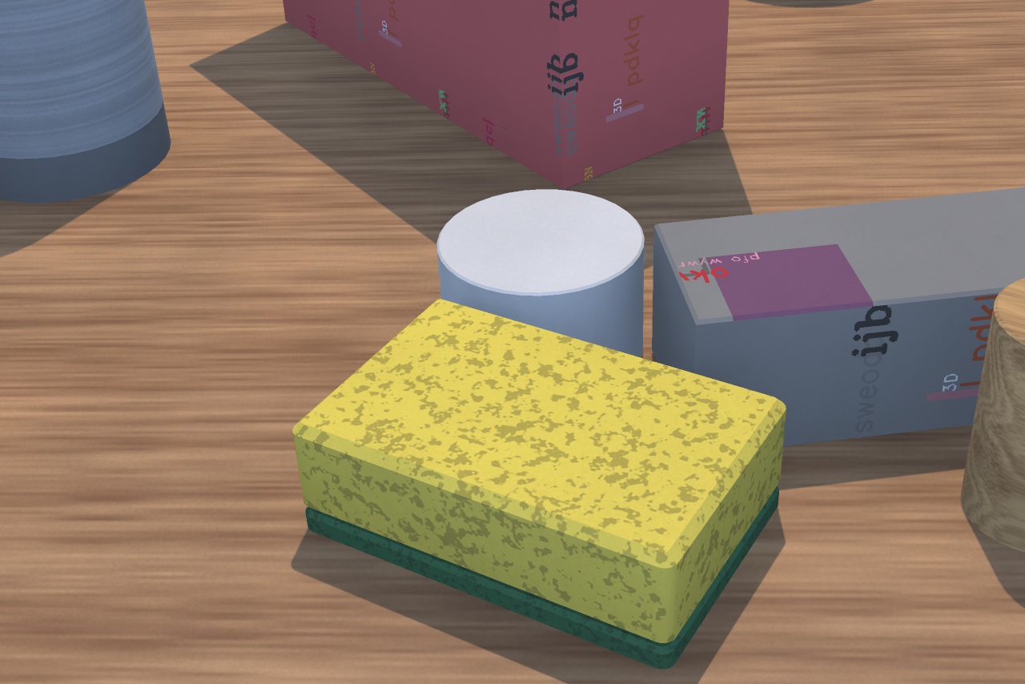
farther from camera: the sponge near (546,476) than point (910,207)?
=> No
How far apart are the cylinder near (549,264) and the sponge near (546,476) in real space, point to point? I need it in inches.
=> 2.9 inches
In this picture, how far from the camera is the cylinder near (549,264)? I need it in inches.
=> 13.2 inches
